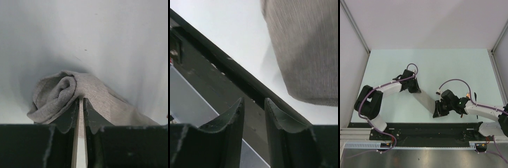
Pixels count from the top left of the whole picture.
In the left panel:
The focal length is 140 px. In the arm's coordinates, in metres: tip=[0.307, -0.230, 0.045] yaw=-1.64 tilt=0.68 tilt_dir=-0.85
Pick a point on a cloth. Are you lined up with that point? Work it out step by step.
Cloth: at (56, 93)
Going straight down, the gripper lands at: (67, 89)
Offset right in the picture ~ -0.023 m
Offset up in the picture ~ 0.011 m (measured parallel to the ground, though from here the point appears below the landing spot)
Picture right, in the arm's axes = (cos(yaw), sin(yaw)) = (cos(-1.64), sin(-1.64)) = (-0.069, -0.998)
Picture up, in the arm's axes = (-sin(yaw), cos(yaw)) = (0.998, -0.069)
Move = offset right * picture right + offset up * picture up = -0.023 * (-0.069, -0.998) + 0.011 * (0.998, -0.069) = (0.013, 0.022) m
New position = tip + move = (0.307, -0.230) + (0.013, 0.022) = (0.320, -0.208) m
Length of the move = sqrt(0.013**2 + 0.022**2) = 0.026 m
Lined up (within 0.02 m)? 0.026 >= 0.02, so no
